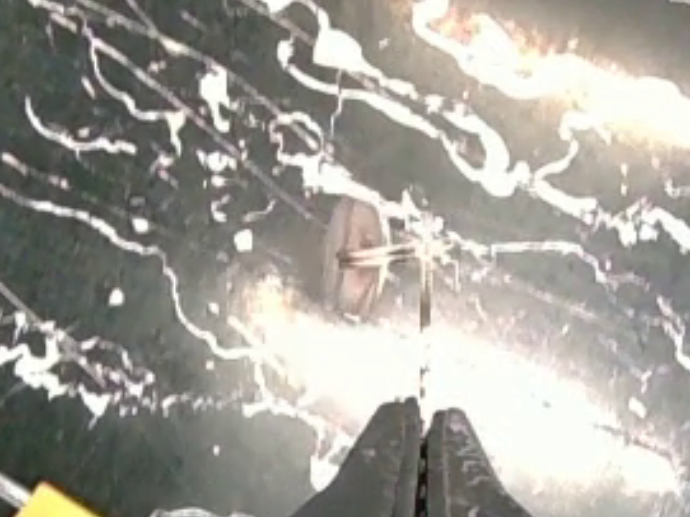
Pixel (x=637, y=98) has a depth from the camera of 400 mm.
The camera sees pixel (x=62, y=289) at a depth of 352 mm.
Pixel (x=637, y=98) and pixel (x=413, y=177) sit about 102 mm from each other.
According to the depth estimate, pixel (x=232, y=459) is 355 mm from the camera.
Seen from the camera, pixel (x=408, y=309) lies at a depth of 373 mm.
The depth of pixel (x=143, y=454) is 350 mm.
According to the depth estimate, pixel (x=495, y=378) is 376 mm from the camera.
